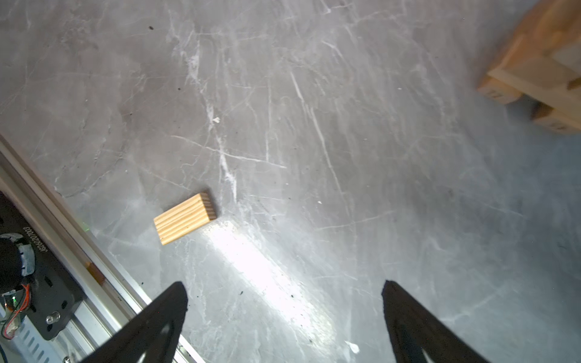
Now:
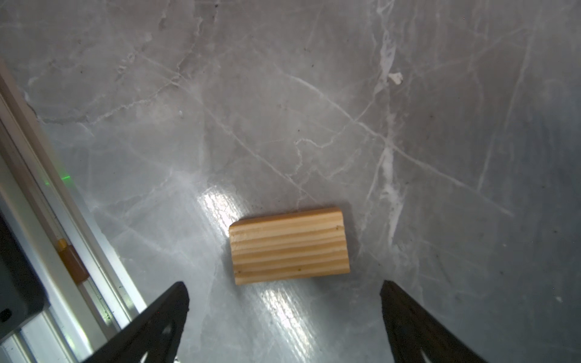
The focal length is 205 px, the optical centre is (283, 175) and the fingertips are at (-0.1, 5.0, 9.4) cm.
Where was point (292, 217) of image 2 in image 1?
[179, 203]
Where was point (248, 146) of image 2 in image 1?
[160, 176]
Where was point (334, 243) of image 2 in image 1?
[199, 209]
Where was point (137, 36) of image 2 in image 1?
[99, 140]
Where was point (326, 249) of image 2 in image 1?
[196, 213]
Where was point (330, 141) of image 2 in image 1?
[196, 161]
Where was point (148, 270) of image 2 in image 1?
[128, 257]
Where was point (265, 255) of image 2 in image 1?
[170, 226]
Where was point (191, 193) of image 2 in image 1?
[139, 210]
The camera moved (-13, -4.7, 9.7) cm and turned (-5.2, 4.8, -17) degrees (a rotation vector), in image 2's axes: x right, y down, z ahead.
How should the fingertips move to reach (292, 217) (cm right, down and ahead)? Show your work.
Same point in image 1: (179, 203)
Lens distortion: small
With the camera's turn undone = (179, 203) rotated by (5.2, -4.8, 17) degrees = (156, 150)
Disparity in x = 156 - 292 = -136 px
Pixels from centre = 156 - 283 = -127 px
Depth = (focal length * move right - pixels from centre * move ahead) / disparity = (205 * (-13) - (-127) * 9.7) / (-136) = (-2665 - (-1231.9)) / (-136) = -1433.1 / (-136) = 10.5 cm
Right of the camera ~ 0.4 cm
Down from the camera ~ 2.0 cm
Offset = (right, down, depth) - fingertips = (0.4, 2.0, 10.5) - (-0.1, 5.0, 9.4) = (0.5, -3.0, 1.1) cm
Between the fingers? no
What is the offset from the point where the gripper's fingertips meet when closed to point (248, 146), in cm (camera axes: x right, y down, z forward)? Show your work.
Same point in image 1: (160, 176)
Lens distortion: small
With the camera's turn undone = (160, 176) rotated by (5.2, -4.8, 17) degrees = (142, 116)
Disparity in x = 142 - 248 = -106 px
Pixels from centre = 142 - 283 = -141 px
Depth = (focal length * move right - pixels from centre * move ahead) / disparity = (205 * (-13) - (-141) * 9.7) / (-106) = (-2665 - (-1367.7)) / (-106) = -1297.3 / (-106) = 12.2 cm
Right of the camera = (x - centre x) * depth / focal length = (248 - 283) * 12.2 / 205 = -2.1 cm
Down from the camera = (y - centre y) * depth / focal length = (146 - 175) * 12.2 / 205 = -1.7 cm
Offset = (right, down, depth) - fingertips = (-2.1, -1.7, 12.2) - (-0.1, 5.0, 9.4) = (-2.0, -6.7, 2.8) cm
Between the fingers? no
